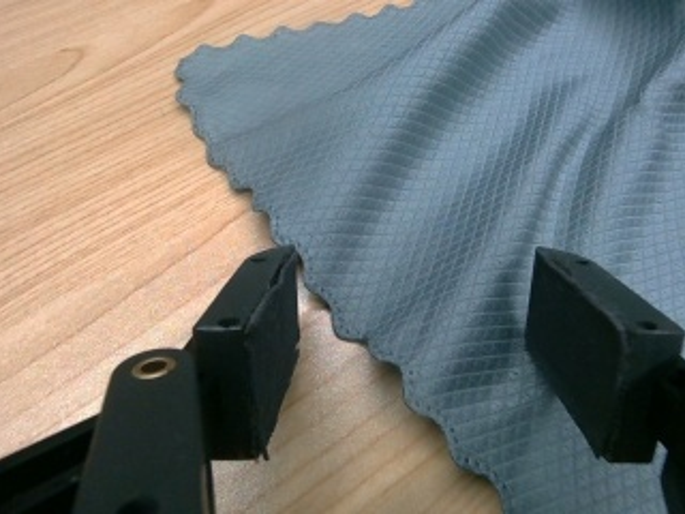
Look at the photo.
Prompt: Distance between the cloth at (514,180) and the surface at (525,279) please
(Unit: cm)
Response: The estimated distance from the surface at (525,279) to the cloth at (514,180) is 3.8 centimetres.

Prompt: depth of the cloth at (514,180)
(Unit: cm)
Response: As far as I can tell, the cloth at (514,180) is 12.6 centimetres from the camera.

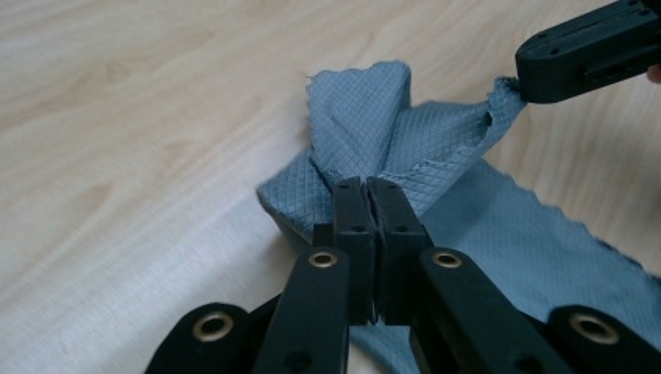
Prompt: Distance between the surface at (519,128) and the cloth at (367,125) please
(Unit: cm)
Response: The estimated distance from the cloth at (367,125) to the surface at (519,128) is 11.9 centimetres.

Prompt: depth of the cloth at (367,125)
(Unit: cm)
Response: As far as I can tell, the cloth at (367,125) is 14.3 centimetres from the camera.

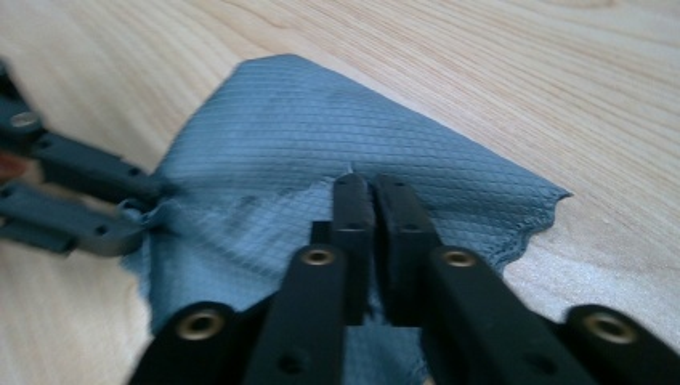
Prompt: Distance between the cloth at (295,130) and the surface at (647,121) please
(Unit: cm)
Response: The estimated distance from the surface at (647,121) to the cloth at (295,130) is 12.6 centimetres.

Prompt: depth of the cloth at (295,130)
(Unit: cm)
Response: As far as I can tell, the cloth at (295,130) is 11.7 centimetres from the camera.

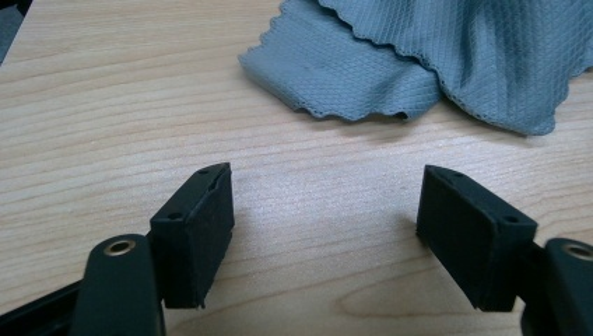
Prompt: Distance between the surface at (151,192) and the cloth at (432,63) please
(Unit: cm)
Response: The estimated distance from the cloth at (432,63) to the surface at (151,192) is 12.5 centimetres.

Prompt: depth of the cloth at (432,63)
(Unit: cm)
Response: As far as I can tell, the cloth at (432,63) is 12.8 centimetres from the camera.

